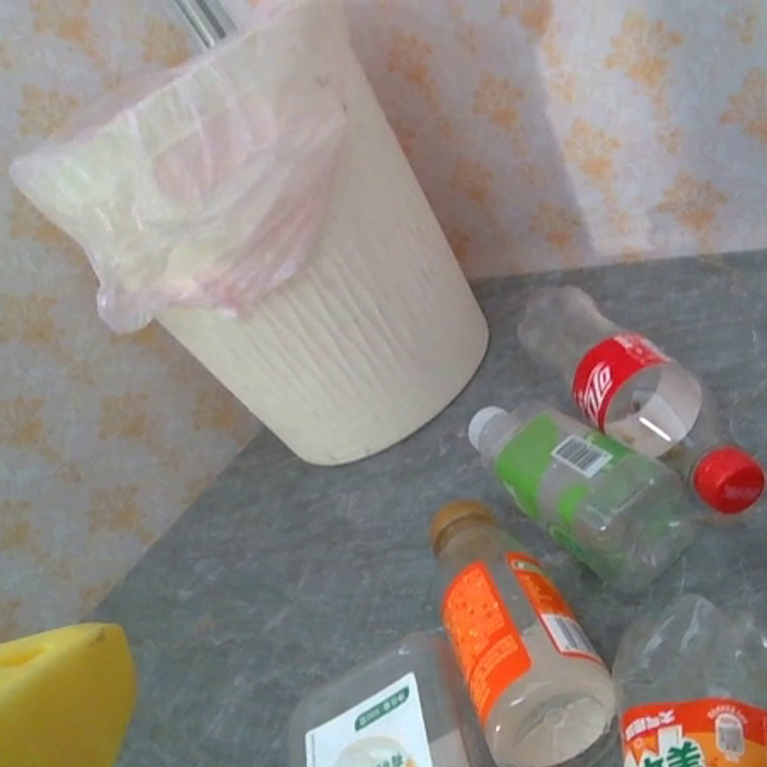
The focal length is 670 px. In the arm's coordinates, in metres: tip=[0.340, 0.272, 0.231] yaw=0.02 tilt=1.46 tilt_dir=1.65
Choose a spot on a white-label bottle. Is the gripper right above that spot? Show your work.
White-label bottle: at (377, 749)
Spot straight below the gripper: below the picture
Error right in the picture ≈ -0.123 m
Error up in the picture ≈ 0.095 m
Picture right, in the arm's axes = (cos(yaw), sin(yaw)) = (cos(0.02), sin(0.02)) = (1.000, 0.020)
Picture up, in the arm's axes = (-sin(yaw), cos(yaw)) = (-0.020, 1.000)
Move = error right · picture right + error up · picture up = -0.123 · (1.000, 0.020) + 0.095 · (-0.020, 1.000) = (-0.125, 0.093) m
New position = tip + move = (0.340, 0.272) + (-0.125, 0.093) = (0.215, 0.365) m
Distance to move = √((-0.125)² + 0.093²) = 0.156 m
Lined up (within 0.02 m)? 0.156 ≥ 0.02, so no
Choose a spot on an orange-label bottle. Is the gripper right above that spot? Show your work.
Orange-label bottle: at (512, 640)
Spot straight below the gripper: below the picture
Error right in the picture ≈ -0.053 m
Error up in the picture ≈ 0.117 m
Picture right, in the arm's axes = (cos(yaw), sin(yaw)) = (cos(0.02), sin(0.02)) = (1.000, 0.020)
Picture up, in the arm's axes = (-sin(yaw), cos(yaw)) = (-0.020, 1.000)
Move = error right · picture right + error up · picture up = -0.053 · (1.000, 0.020) + 0.117 · (-0.020, 1.000) = (-0.055, 0.116) m
New position = tip + move = (0.340, 0.272) + (-0.055, 0.116) = (0.285, 0.388) m
Distance to move = √((-0.055)² + 0.116²) = 0.128 m
Lined up (within 0.02 m)? 0.128 ≥ 0.02, so no
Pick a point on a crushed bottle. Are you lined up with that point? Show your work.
Crushed bottle: at (701, 733)
Spot straight below the gripper: below the picture
Error right in the picture ≈ 0.008 m
Error up in the picture ≈ 0.064 m
Picture right, in the arm's axes = (cos(yaw), sin(yaw)) = (cos(0.02), sin(0.02)) = (1.000, 0.020)
Picture up, in the arm's axes = (-sin(yaw), cos(yaw)) = (-0.020, 1.000)
Move = error right · picture right + error up · picture up = 0.008 · (1.000, 0.020) + 0.064 · (-0.020, 1.000) = (0.007, 0.064) m
New position = tip + move = (0.340, 0.272) + (0.007, 0.064) = (0.347, 0.336) m
Distance to move = √(0.007² + 0.064²) = 0.064 m
Lined up (within 0.02 m)? 0.064 ≥ 0.02, so no
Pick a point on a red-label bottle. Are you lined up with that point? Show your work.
Red-label bottle: at (633, 384)
Spot straight below the gripper: below the picture
Error right in the picture ≈ 0.031 m
Error up in the picture ≈ 0.252 m
Picture right, in the arm's axes = (cos(yaw), sin(yaw)) = (cos(0.02), sin(0.02)) = (1.000, 0.020)
Picture up, in the arm's axes = (-sin(yaw), cos(yaw)) = (-0.020, 1.000)
Move = error right · picture right + error up · picture up = 0.031 · (1.000, 0.020) + 0.252 · (-0.020, 1.000) = (0.026, 0.253) m
New position = tip + move = (0.340, 0.272) + (0.026, 0.253) = (0.366, 0.525) m
Distance to move = √(0.026² + 0.253²) = 0.254 m
Lined up (within 0.02 m)? 0.254 ≥ 0.02, so no
